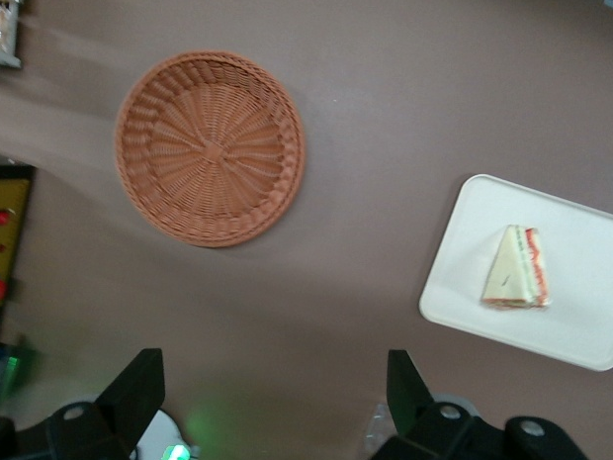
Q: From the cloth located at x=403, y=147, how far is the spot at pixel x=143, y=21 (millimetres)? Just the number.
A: No cloth in view
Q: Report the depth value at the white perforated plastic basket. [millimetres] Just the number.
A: Not in view
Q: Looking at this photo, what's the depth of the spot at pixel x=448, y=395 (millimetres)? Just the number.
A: 692
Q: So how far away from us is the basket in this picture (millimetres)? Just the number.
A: 622
